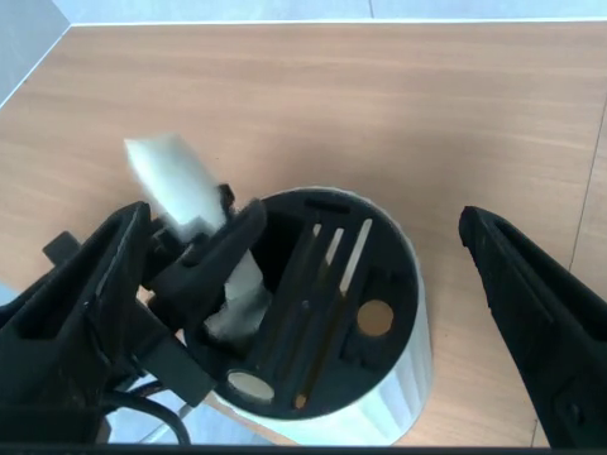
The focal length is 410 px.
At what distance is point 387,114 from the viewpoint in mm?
578

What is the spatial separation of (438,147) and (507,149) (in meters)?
0.077

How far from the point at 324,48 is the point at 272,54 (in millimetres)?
93

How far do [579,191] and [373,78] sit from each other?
1.013 feet

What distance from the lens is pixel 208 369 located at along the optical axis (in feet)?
0.791

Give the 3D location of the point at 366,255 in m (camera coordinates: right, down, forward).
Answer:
(0.037, 0.017, 0.254)

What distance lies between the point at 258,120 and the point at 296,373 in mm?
494

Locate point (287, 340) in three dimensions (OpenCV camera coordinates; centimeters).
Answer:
(-1.0, 6.6, 24.3)

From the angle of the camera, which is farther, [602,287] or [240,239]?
[602,287]

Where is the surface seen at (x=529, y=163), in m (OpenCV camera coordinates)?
(0.252, -0.071, 0.478)

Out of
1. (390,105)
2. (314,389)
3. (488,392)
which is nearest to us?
(314,389)

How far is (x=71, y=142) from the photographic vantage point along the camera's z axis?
31.50 inches

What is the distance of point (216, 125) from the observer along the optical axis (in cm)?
68.0

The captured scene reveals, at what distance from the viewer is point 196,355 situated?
0.249 meters

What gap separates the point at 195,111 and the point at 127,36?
1.037 ft

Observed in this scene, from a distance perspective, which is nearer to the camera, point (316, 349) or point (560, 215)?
point (316, 349)

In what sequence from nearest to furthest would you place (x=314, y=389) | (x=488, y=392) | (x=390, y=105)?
1. (x=314, y=389)
2. (x=488, y=392)
3. (x=390, y=105)

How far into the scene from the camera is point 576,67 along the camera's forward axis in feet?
1.680

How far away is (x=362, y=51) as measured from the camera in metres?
0.631

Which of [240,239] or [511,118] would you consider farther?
[511,118]

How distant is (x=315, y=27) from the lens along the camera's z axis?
26.50 inches

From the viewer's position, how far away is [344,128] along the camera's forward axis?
0.589 metres

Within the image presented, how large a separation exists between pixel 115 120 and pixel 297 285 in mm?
682
